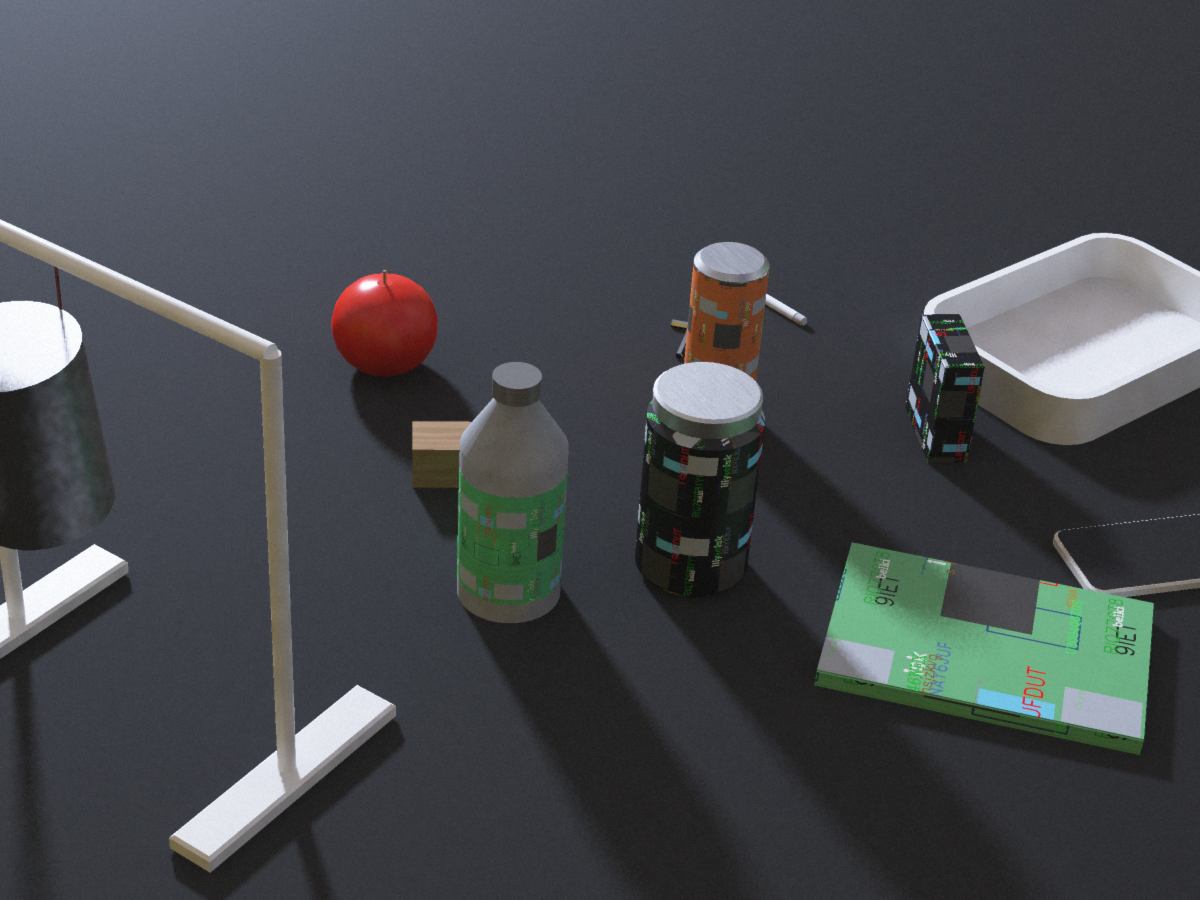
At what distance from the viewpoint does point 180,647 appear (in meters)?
1.297

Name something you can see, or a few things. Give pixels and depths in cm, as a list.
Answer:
- box [944,388]: 146.8 cm
- tray [1082,336]: 165.6 cm

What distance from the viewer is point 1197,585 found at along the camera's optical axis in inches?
55.11

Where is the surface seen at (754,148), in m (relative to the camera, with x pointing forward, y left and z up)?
(1.900, -0.140, 0.273)

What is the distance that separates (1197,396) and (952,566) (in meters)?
0.329

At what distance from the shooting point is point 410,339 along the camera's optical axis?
4.987 feet

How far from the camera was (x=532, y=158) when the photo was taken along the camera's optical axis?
185.9 cm

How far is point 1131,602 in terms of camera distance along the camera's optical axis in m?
1.368

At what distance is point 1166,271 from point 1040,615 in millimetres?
459

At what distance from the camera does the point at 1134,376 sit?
5.056 feet

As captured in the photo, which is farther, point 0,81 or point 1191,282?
point 0,81

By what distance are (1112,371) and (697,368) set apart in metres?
0.439

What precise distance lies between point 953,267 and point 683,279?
230mm

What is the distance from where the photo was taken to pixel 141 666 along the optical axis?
128.0cm

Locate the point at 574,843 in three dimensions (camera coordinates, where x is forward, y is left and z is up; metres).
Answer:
(1.179, 0.014, -0.222)

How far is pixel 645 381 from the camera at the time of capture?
5.161ft

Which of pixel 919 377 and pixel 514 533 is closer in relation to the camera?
pixel 514 533
